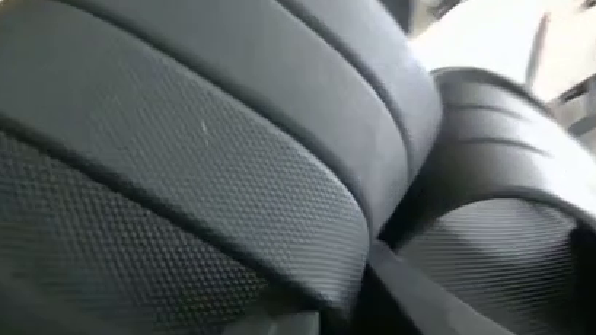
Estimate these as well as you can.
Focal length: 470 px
Input: The spot at <150, 171> vs the spot at <252, 328>, which is nearer the lens?
Output: the spot at <252, 328>
Input: What's the as-the-crow-flies distance from the spot at <531, 57> to the spot at <142, 144> in millimetres?
Output: about 3754 millimeters
Input: How far away does the spot at <142, 144> sit from the point where this was shot in millimetres?
Output: about 88 millimeters
Input: How far from the camera would you say the spot at <487, 2> is in millimetres?
Output: about 3341 millimeters
